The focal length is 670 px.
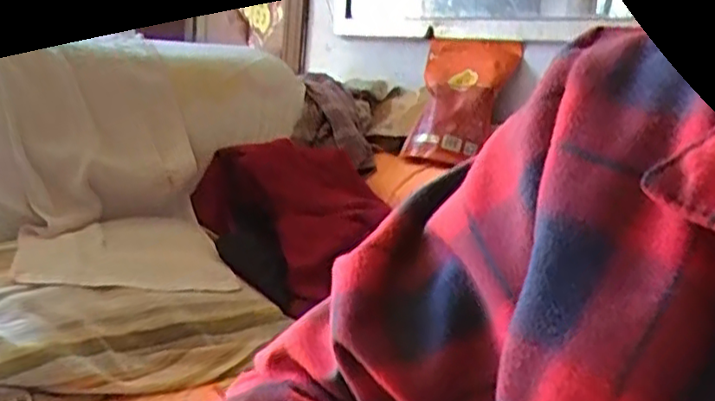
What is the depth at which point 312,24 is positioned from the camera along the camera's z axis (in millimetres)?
1724

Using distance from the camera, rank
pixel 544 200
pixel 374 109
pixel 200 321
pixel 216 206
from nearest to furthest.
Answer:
pixel 544 200 → pixel 200 321 → pixel 216 206 → pixel 374 109

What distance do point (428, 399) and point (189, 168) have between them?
97.3cm

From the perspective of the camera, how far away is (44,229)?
1.00m

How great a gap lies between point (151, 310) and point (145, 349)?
5.5cm

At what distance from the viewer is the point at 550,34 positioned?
1317mm

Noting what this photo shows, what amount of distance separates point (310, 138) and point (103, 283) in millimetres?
529

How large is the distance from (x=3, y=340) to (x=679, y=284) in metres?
0.74

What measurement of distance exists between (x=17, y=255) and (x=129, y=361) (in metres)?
0.23

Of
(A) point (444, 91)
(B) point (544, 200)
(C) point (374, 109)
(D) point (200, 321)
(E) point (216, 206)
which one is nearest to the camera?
(B) point (544, 200)

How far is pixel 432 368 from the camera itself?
26.1 cm

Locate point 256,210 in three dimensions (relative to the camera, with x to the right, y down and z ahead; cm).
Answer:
(-17.4, 1.7, 116.7)

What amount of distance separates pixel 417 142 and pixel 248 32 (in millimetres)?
1765

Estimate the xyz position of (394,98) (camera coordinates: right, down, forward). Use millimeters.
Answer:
(84, -233, 1545)

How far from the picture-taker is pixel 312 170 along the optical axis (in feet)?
4.21

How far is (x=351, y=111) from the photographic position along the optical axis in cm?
144.4

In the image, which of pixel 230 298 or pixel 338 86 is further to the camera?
pixel 338 86

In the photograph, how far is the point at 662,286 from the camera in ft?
0.69

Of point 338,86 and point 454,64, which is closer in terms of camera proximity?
point 454,64

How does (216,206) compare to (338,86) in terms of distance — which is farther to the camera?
(338,86)

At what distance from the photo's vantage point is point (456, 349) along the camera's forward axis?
263mm

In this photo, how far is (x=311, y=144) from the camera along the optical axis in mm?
1296

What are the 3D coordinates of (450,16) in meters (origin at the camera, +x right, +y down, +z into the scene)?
(0.195, -0.386, 1.417)
